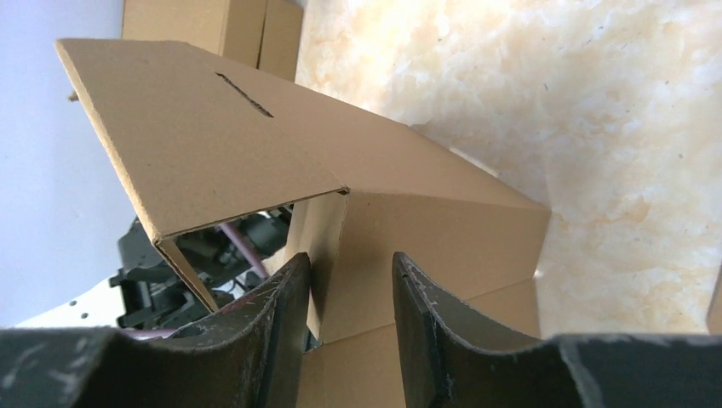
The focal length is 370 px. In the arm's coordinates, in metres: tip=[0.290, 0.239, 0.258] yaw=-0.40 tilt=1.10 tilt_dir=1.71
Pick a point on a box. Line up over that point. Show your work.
Box: at (229, 144)
Going straight down, the gripper lands at: (351, 257)
Error right in the image ≈ -0.025 m
Error up in the image ≈ 0.044 m
Image right, in the arm's axes = (cos(yaw), sin(yaw)) = (cos(-0.40), sin(-0.40)) = (0.921, -0.389)
Image up, in the arm's axes = (-sin(yaw), cos(yaw)) = (0.389, 0.921)
Move = error right · image right + error up · image up = -0.025 · (0.921, -0.389) + 0.044 · (0.389, 0.921) = (-0.006, 0.050) m
New position = tip + move = (0.290, 0.239) + (-0.006, 0.050) = (0.284, 0.289) m
Distance to move = √((-0.006)² + 0.050²) = 0.050 m
Lined up to begin with (within 0.02 m)? 0.050 ≥ 0.02, so no
